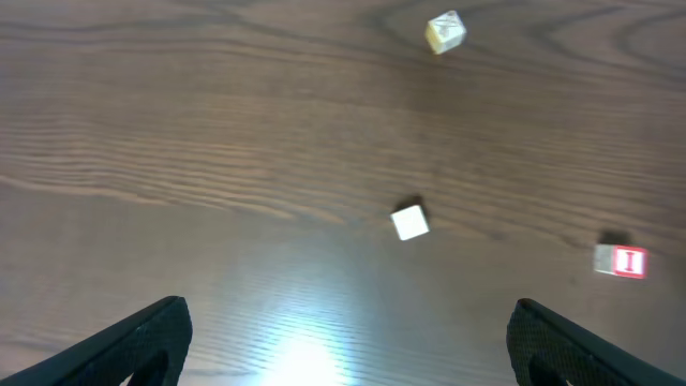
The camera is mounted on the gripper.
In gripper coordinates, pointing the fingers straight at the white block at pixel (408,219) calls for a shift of 0.07 metres to the right and 0.12 metres down.
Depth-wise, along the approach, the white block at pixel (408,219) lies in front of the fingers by 0.25 metres.
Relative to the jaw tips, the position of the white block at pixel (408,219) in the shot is higher.
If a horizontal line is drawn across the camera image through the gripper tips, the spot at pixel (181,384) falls below it.
